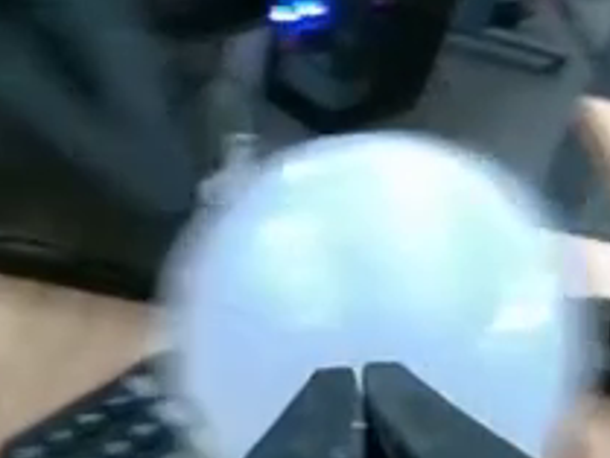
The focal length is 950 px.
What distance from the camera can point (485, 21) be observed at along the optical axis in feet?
9.97

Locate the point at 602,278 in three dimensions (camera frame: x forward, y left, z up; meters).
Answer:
(0.708, -0.219, -0.037)

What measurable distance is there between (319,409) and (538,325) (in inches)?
1.63

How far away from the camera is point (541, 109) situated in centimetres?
286.0

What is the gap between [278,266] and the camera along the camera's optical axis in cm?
12.4

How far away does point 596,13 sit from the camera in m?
3.39

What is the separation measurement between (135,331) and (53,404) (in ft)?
0.25

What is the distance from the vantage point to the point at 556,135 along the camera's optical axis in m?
2.72

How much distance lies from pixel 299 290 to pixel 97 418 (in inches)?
13.67

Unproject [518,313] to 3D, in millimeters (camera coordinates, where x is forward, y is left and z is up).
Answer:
(120, -26, -11)

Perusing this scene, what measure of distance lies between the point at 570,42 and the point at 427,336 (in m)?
3.35

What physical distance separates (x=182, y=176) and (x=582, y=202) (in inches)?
80.21

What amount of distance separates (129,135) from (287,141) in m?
2.17

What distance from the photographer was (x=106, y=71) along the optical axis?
6.12 inches

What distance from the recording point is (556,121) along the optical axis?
280.3 cm

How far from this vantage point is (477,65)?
301.1 centimetres

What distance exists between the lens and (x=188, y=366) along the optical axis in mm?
124

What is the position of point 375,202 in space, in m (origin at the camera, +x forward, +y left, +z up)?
(0.127, -0.009, 0.003)
